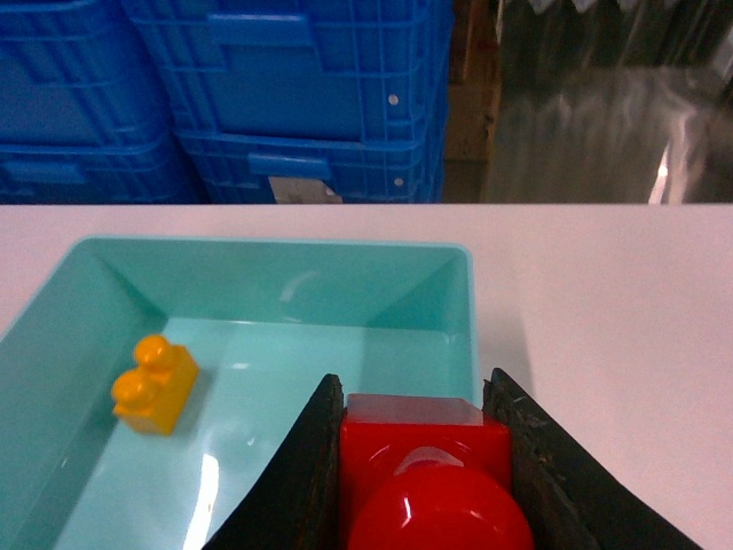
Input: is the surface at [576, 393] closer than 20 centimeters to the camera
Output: No.
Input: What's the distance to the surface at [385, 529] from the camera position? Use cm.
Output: 6.6
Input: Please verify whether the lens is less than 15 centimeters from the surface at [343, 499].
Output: Yes.
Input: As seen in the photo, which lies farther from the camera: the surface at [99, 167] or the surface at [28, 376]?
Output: surface at [99, 167]
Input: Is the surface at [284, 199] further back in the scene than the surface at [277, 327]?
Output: Yes.
